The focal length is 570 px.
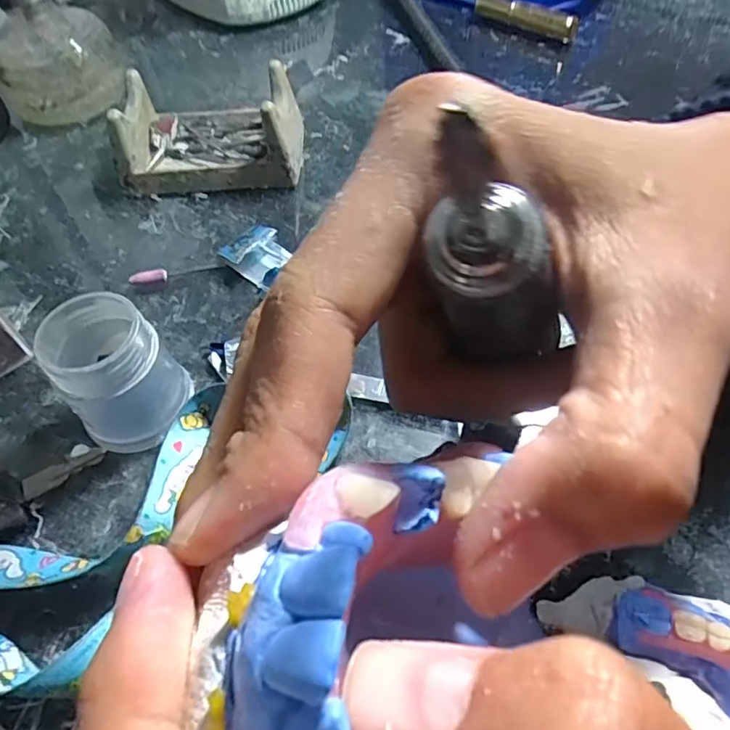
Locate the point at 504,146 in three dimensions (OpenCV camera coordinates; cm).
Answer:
(2.3, -3.5, 9.2)

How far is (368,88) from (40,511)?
1.023ft

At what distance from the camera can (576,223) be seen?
0.095m

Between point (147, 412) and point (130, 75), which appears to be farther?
point (130, 75)

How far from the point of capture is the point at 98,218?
31.2cm

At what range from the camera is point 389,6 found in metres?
0.434

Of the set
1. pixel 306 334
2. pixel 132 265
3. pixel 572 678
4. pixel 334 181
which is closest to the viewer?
pixel 572 678

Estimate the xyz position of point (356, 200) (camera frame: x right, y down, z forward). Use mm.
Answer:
(-1, -26, 89)

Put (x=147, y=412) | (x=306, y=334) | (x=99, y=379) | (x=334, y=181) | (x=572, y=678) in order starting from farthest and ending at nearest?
(x=334, y=181) → (x=147, y=412) → (x=99, y=379) → (x=306, y=334) → (x=572, y=678)

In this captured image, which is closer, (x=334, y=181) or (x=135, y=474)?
(x=135, y=474)

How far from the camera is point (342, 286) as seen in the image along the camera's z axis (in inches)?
3.30

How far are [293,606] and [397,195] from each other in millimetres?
60

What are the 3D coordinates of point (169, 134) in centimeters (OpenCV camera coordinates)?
(-11.2, -13.2, 32.6)

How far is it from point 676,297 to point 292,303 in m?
0.057

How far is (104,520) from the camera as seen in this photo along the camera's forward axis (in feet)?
0.690

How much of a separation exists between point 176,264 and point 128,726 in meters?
0.253

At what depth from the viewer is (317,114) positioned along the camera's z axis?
0.359 meters

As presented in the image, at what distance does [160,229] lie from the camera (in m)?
0.302

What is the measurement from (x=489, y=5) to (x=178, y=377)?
358 mm

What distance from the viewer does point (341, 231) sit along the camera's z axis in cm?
8.6

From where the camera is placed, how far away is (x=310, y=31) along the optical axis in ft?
1.427

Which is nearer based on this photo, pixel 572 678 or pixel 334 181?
pixel 572 678

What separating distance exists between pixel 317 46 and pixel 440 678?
0.460m
